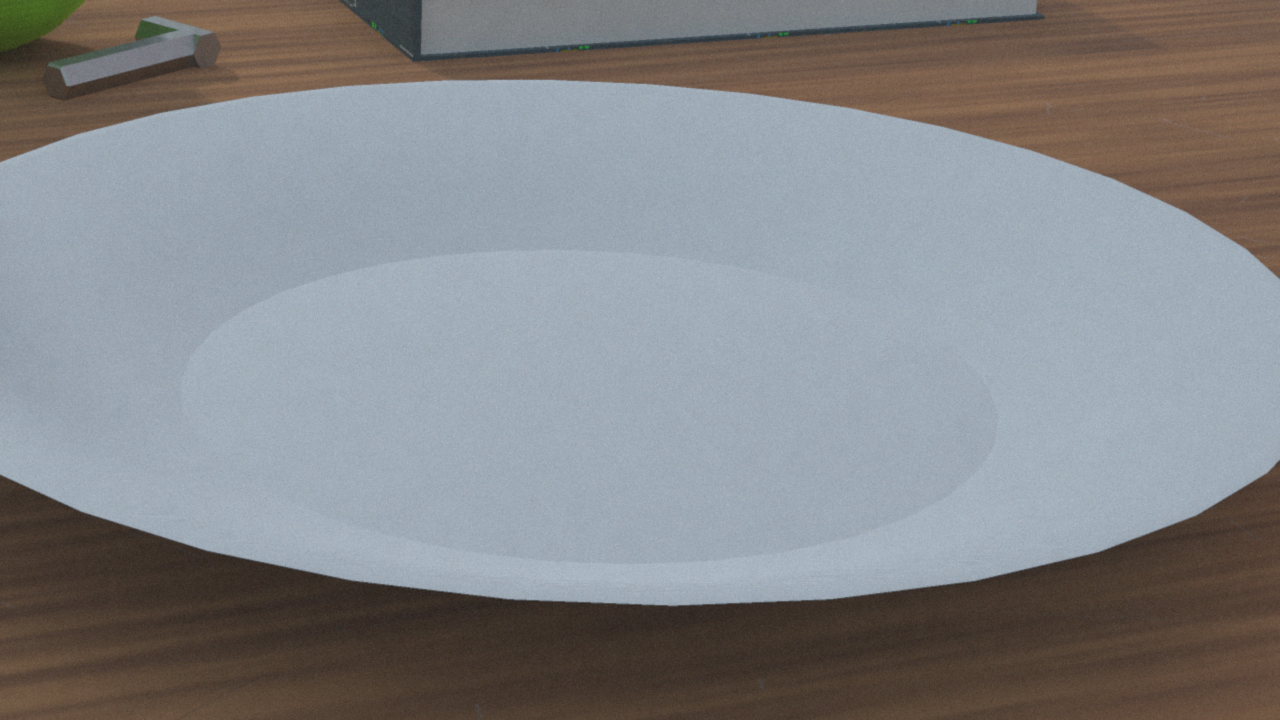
Along the viewing axis, the hex key @ (x=133, y=59) lies beyond the point at (x=778, y=508) by 202mm.
Along the viewing axis, the point at (x=639, y=216) lies beyond the point at (x=363, y=448) by 99mm.
Along the viewing axis, the plate @ (x=618, y=343) lies beyond the point at (x=201, y=539) by 123mm.
Along the viewing axis, the point at (x=922, y=116) lies beyond the point at (x=359, y=347) by 158mm.
Looking through the camera, the point at (x=236, y=93) is about 635mm away.
